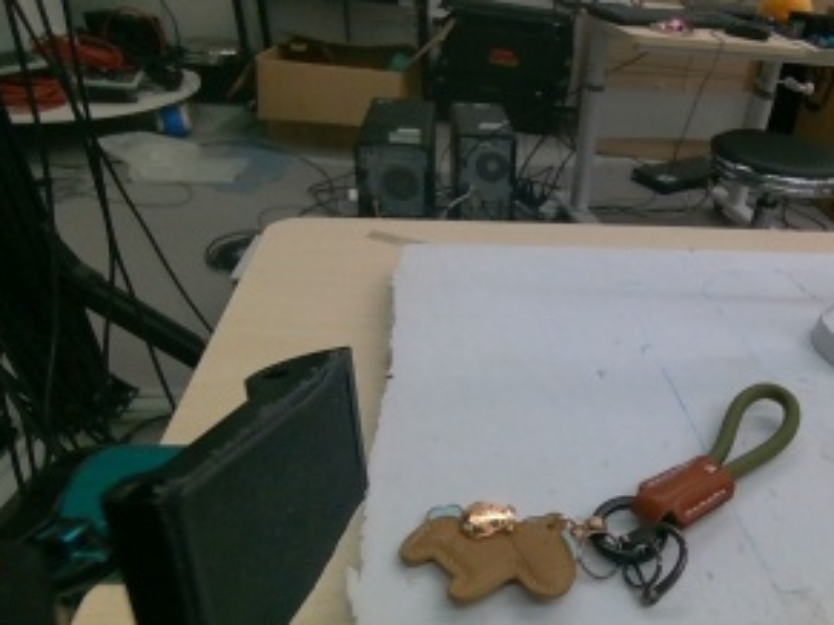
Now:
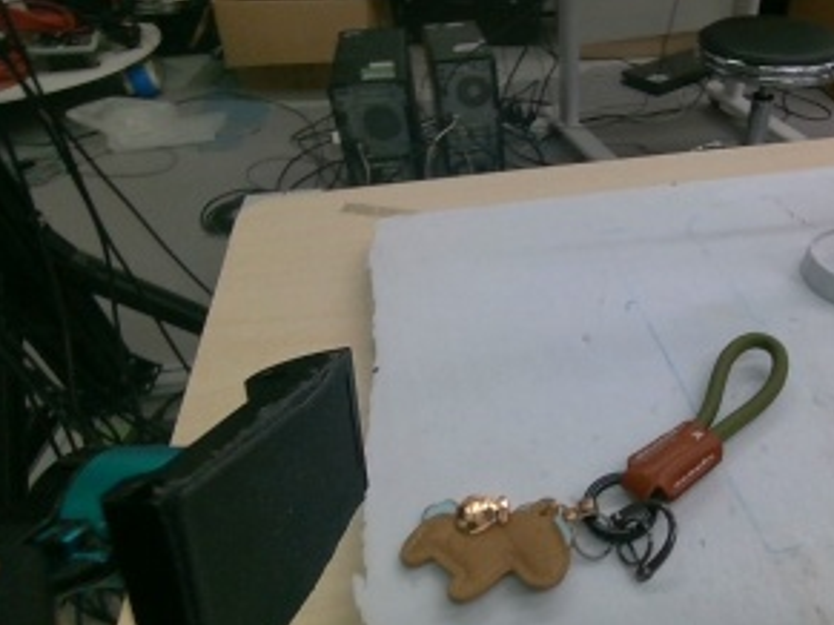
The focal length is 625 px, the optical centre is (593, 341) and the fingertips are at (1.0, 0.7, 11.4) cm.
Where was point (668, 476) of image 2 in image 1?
[679, 504]
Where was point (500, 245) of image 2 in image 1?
[521, 281]
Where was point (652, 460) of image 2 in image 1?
[663, 487]
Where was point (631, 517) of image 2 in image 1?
[640, 539]
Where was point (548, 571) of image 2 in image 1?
[553, 582]
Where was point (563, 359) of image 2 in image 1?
[576, 389]
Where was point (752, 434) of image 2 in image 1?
[762, 478]
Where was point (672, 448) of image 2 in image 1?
[684, 479]
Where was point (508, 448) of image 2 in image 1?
[518, 463]
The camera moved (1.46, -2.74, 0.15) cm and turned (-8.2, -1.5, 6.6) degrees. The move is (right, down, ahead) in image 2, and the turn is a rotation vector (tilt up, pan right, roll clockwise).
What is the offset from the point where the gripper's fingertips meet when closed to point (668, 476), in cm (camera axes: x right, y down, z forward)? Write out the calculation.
Same point in image 1: (679, 504)
Lens distortion: small
Corrected for the turn = (679, 504) rotated by (8.2, 1.5, -6.6) degrees = (706, 400)
Parallax in y = 400 - 476 = -76 px
Pixels from centre = 400 - 341 = 59 px
Depth = (focal length * move down - pixels from centre * move ahead) / parallax = (625 * (-2.74) - 59 * 0.15) / (-76) = (-1712.5 - 8.85) / (-76) = -1721.35 / (-76) = 22.6 cm
Right of the camera = (x - centre x) * depth / focal length = (668 - 593) * 22.6 / 625 = 2.7 cm
Down from the camera = (y - centre y) * depth / focal length = (476 - 341) * 22.6 / 625 = 4.9 cm
Offset = (right, down, depth) - fingertips = (2.7, 4.9, 22.6) - (1.0, 0.7, 11.4) = (1.7, 4.2, 11.2) cm
Between the fingers? no
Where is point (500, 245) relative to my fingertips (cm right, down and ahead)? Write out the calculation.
Same point in image 1: (521, 281)
Lens distortion: small
Corrected for the turn = (521, 281) rotated by (8.2, 1.5, -6.6) degrees = (524, 197)
Parallax in y = 197 - 245 = -48 px
Pixels from centre = 197 - 341 = -144 px
Depth = (focal length * move down - pixels from centre * move ahead) / parallax = (625 * (-2.74) - (-144) * 0.15) / (-48) = (-1712.5 - (-21.6)) / (-48) = -1690.9 / (-48) = 35.2 cm
Right of the camera = (x - centre x) * depth / focal length = (500 - 593) * 35.2 / 625 = -5.2 cm
Down from the camera = (y - centre y) * depth / focal length = (245 - 341) * 35.2 / 625 = -5.4 cm
Offset = (right, down, depth) - fingertips = (-5.2, -5.4, 35.2) - (1.0, 0.7, 11.4) = (-6.2, -6.1, 23.8) cm
Between the fingers? no
